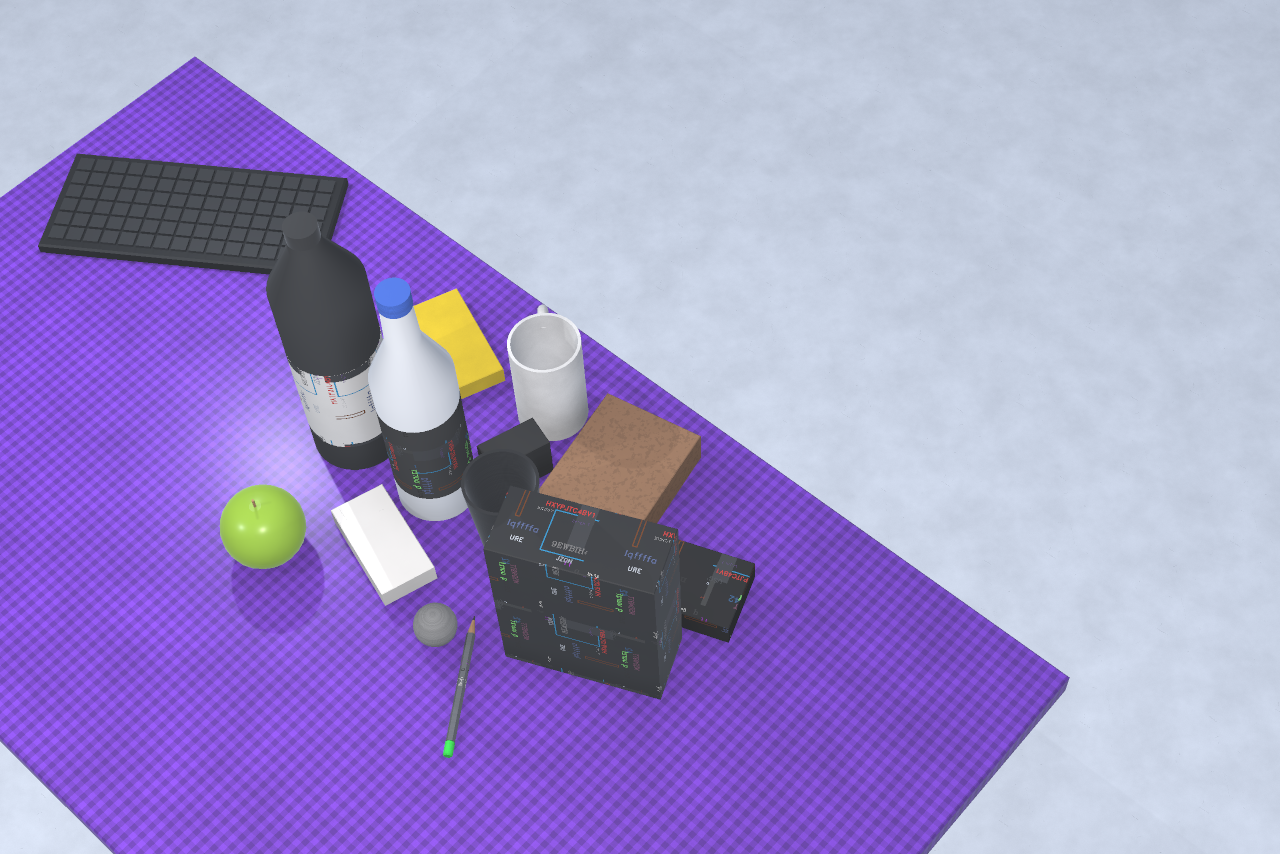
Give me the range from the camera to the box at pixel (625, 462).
From the lens, the box at pixel (625, 462) is about 1.75m away.
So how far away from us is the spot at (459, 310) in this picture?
The camera is separated from the spot at (459, 310) by 1.88m.
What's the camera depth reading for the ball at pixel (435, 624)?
Relative to the camera, the ball at pixel (435, 624) sits at a depth of 1.66m.
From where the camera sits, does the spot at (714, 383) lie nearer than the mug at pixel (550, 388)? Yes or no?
no
